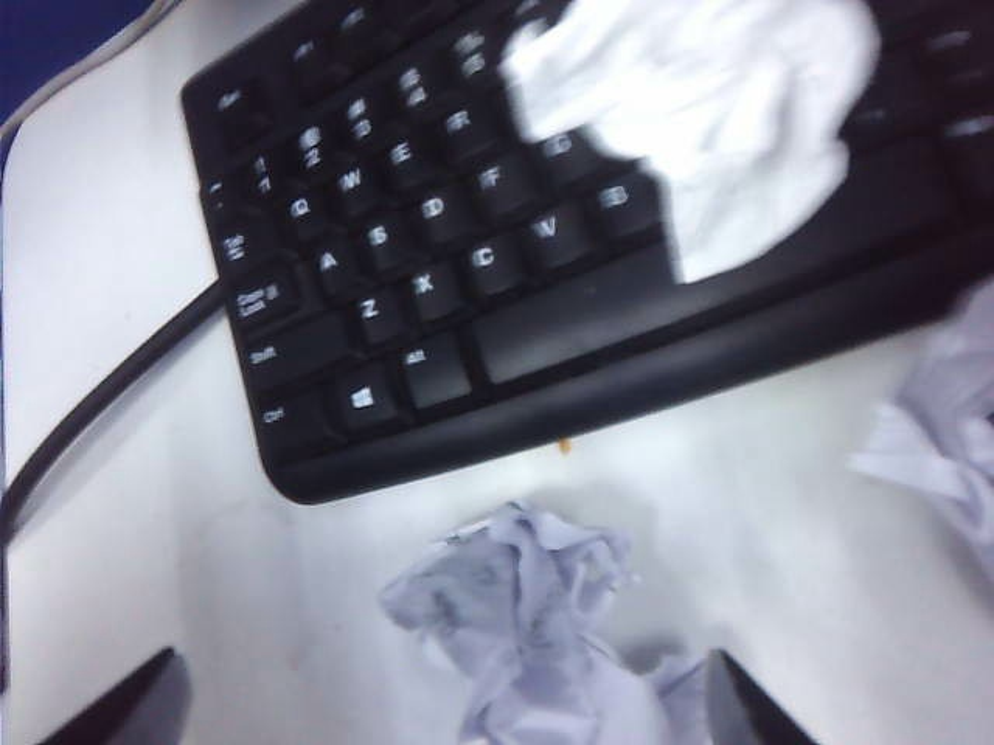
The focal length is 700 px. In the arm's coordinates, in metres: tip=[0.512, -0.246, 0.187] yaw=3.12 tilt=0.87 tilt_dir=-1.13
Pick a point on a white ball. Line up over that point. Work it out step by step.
White ball: at (522, 621)
Spot straight below the gripper: (638, 616)
Offset right in the picture ≈ -0.026 m
Offset up in the picture ≈ -0.002 m
Picture right, in the arm's axes = (cos(yaw), sin(yaw)) = (cos(3.12), sin(3.12)) = (-1.000, 0.022)
Picture up, in the arm's axes = (-sin(yaw), cos(yaw)) = (-0.022, -1.000)
Move = offset right × picture right + offset up × picture up = -0.026 × (-1.000, 0.022) + (-0.002) × (-0.022, -1.000) = (0.026, 0.001) m
New position = tip + move = (0.512, -0.246) + (0.026, 0.001) = (0.538, -0.245) m
Length of the move = √(0.026² + 0.001²) = 0.026 m
Lined up before moving (within 0.02 m)? 0.026 ≥ 0.02, so no
